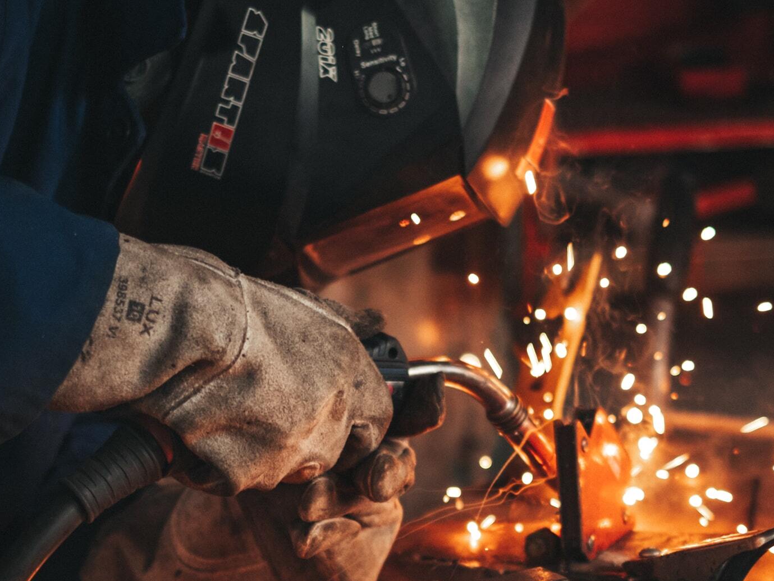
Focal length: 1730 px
In camera coordinates, the welding torch has a depth of 128.7 centimetres.
As for the black welding helmet at (x=349, y=85) and the leather welding glove at (x=232, y=371), the farther away is the black welding helmet.
The range from the camera to the spot at pixel (x=266, y=436) is 109.8 centimetres.
The spot at pixel (x=256, y=432) is at a depth of 109.8 centimetres.
The spot at pixel (x=195, y=512) appears at a camera distance of 129.4 centimetres.
From the lens, the spot at pixel (x=3, y=287) is about 96.7 centimetres away.
The real-world distance between the leather welding glove at (x=232, y=371) and the black welding helmet at (x=349, y=85) is approximately 28.9 centimetres.
